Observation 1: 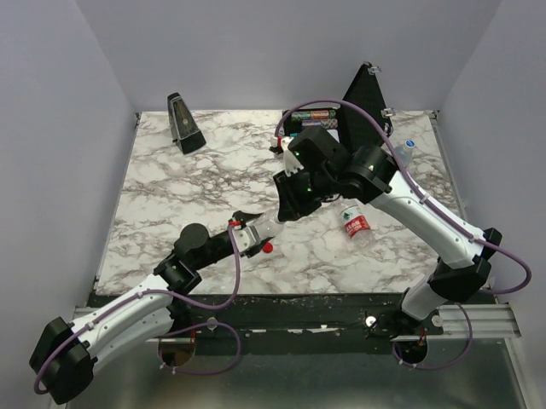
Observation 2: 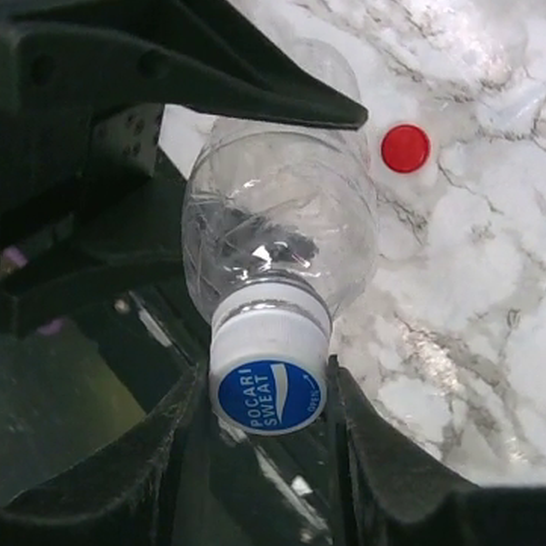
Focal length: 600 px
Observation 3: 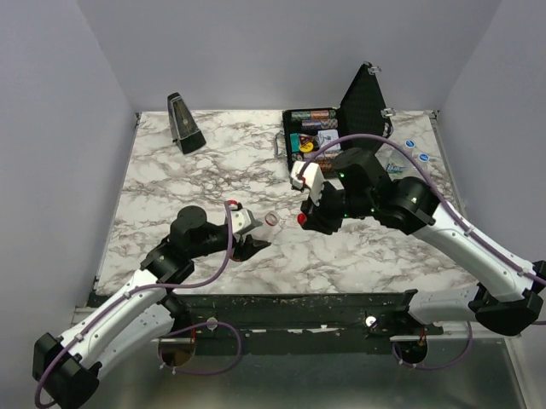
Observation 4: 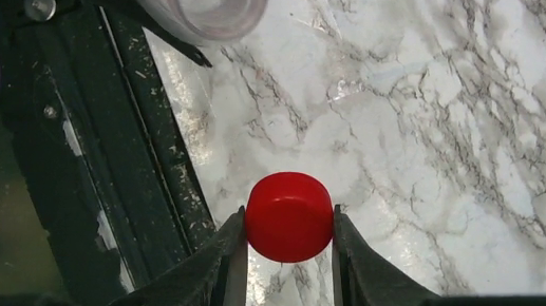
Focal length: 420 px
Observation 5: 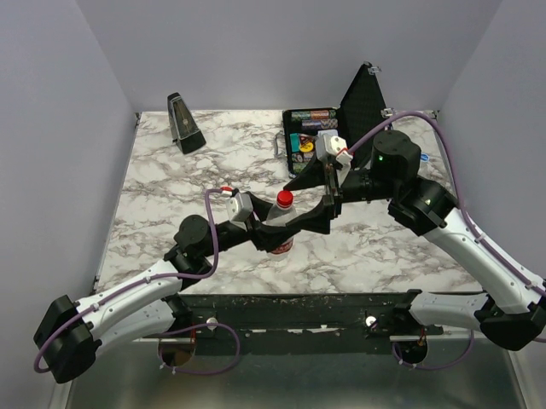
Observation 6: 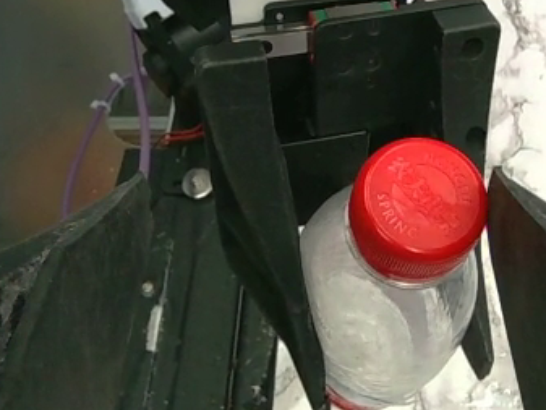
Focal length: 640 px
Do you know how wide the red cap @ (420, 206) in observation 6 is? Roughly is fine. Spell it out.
Three centimetres
